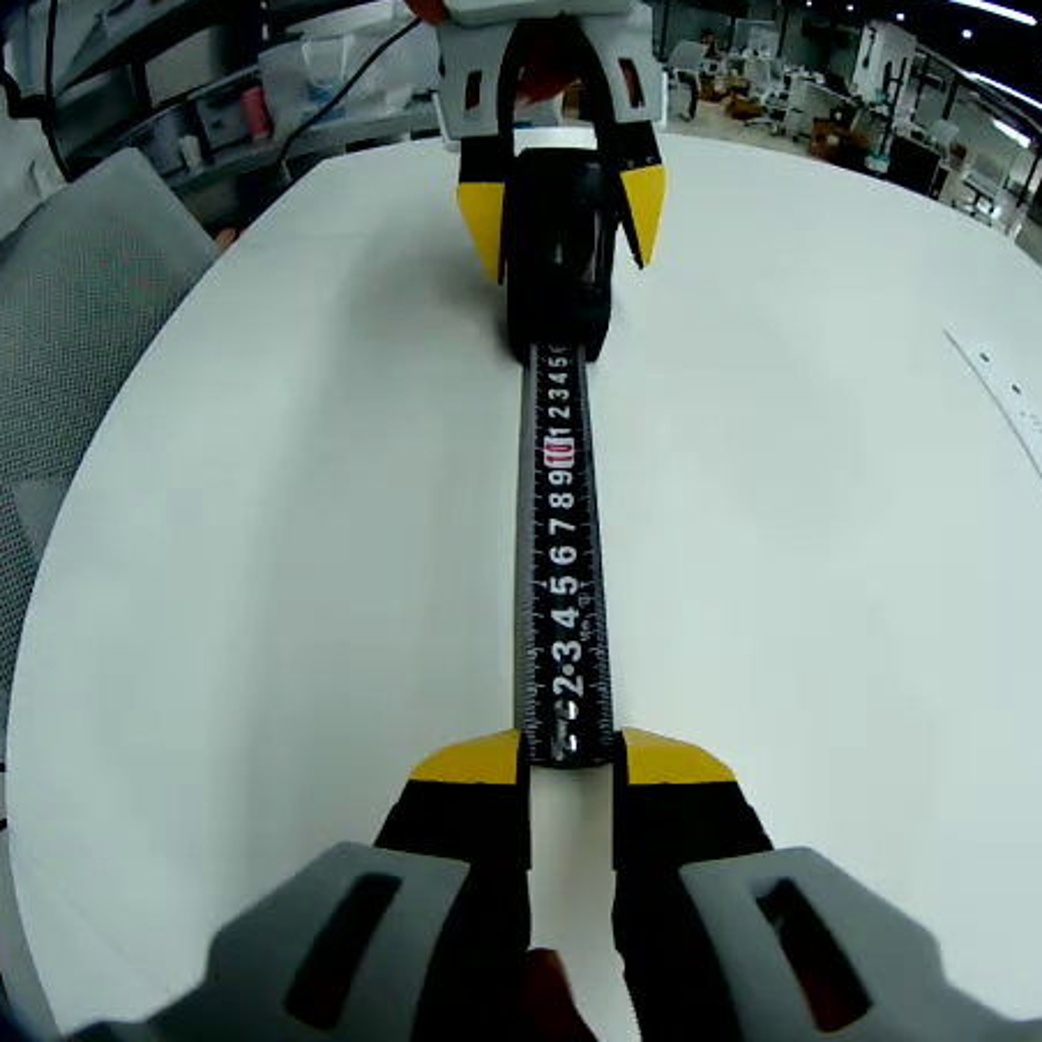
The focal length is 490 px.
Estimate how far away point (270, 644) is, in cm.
13.6
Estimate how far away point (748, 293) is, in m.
0.259
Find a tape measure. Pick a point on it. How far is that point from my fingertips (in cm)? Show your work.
Where the fingertips would meet: pixel (594, 728), depth ≈ 12.5 cm
Tape measure: pixel (559, 547), depth ≈ 14.6 cm
Ahead = object depth - fingertip depth = 14.6 - 12.5 = 2.1 cm
Right of the fingertips ≈ -1.0 cm
Down from the fingertips ≈ -4.9 cm
Straight-line distance = √(ahead² + right² + down²) = √(2.1² + (-1.0)² + (-4.9)²) = 5.4 cm
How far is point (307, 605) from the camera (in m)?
0.145
